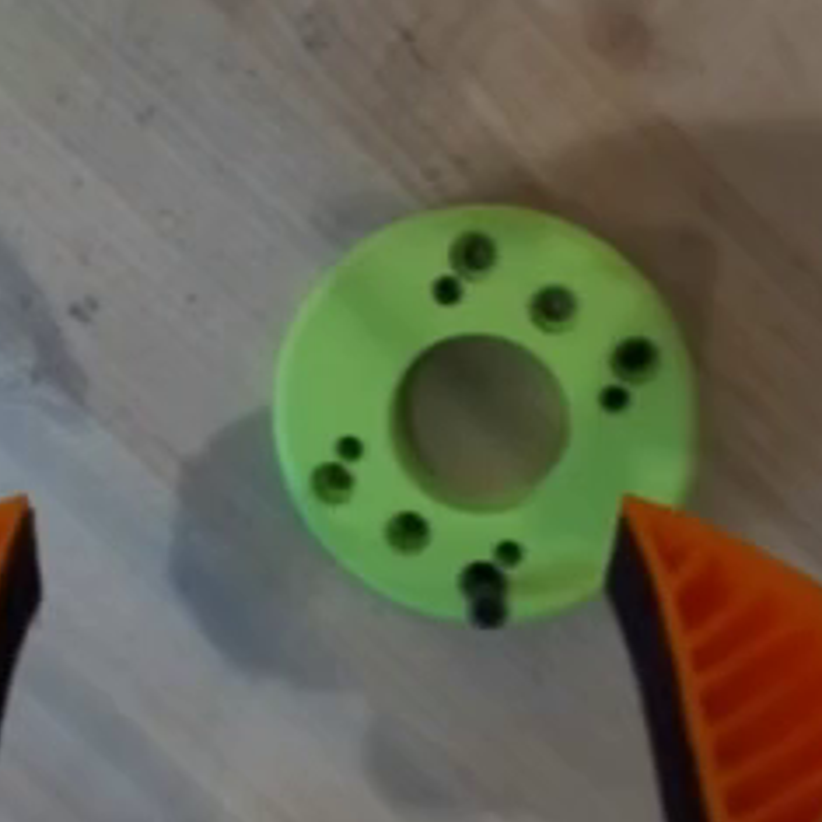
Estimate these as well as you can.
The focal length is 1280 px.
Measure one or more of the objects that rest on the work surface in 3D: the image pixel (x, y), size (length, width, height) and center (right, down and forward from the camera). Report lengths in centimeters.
- green plastic ring: [610, 341]; [8.5, 8.4, 2.0]; [1.4, 0.0, 27.9] cm

